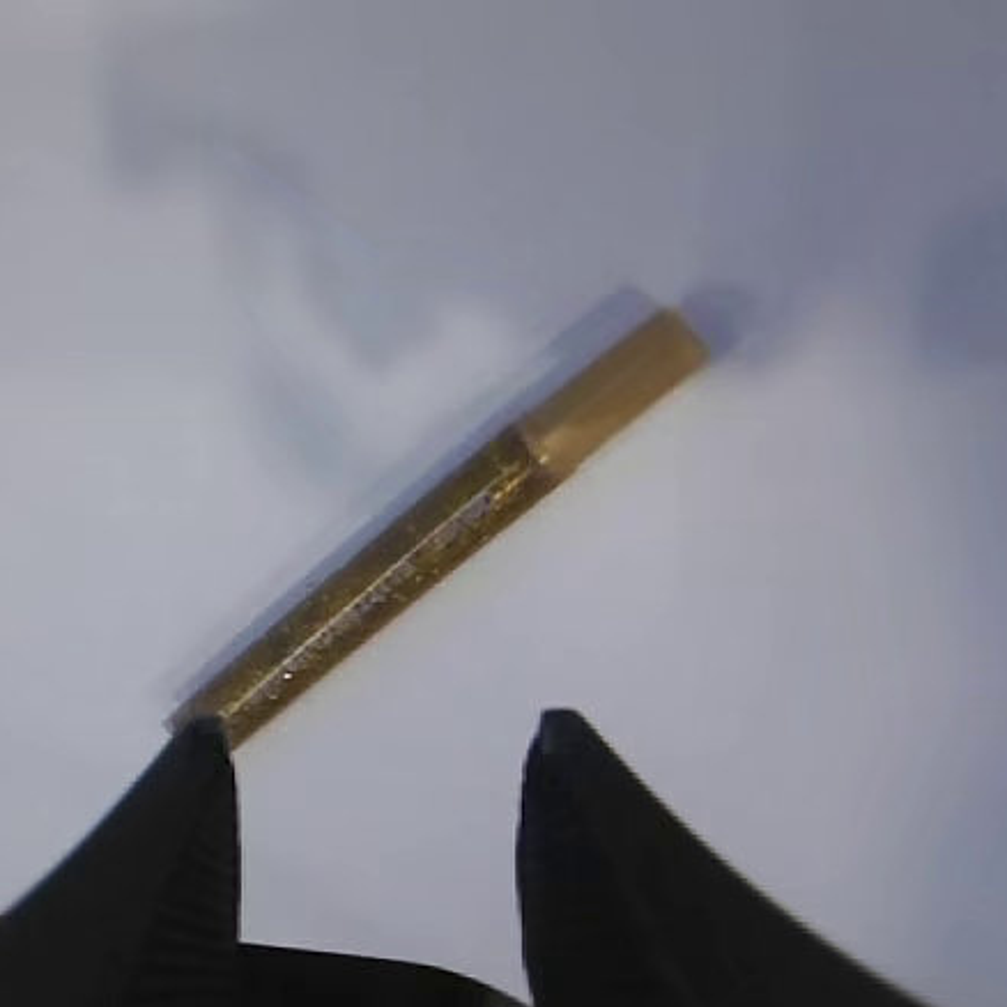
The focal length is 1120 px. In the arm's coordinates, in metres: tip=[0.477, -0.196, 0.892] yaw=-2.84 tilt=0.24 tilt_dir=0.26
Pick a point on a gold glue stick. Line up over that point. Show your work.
Gold glue stick: pixel (437, 532)
Where the gripper would land: (487, 441)
Offset right in the image ≈ -0.007 m
Offset up in the image ≈ -0.017 m
Image right, in the arm's axes = (cos(yaw), sin(yaw)) = (cos(-2.84), sin(-2.84)) = (-0.955, -0.297)
Image up, in the arm's axes = (-sin(yaw), cos(yaw)) = (0.297, -0.955)
Move = offset right × image right + offset up × image up = -0.007 × (-0.955, -0.297) + (-0.017) × (0.297, -0.955) = (0.002, 0.018) m
Target = tip + move = (0.477, -0.196) + (0.002, 0.018) = (0.479, -0.178) m
Length of the move = √(0.002² + 0.018²) = 0.018 m
Lined up before the move (within 0.02 m)? 0.018 < 0.02, so yes
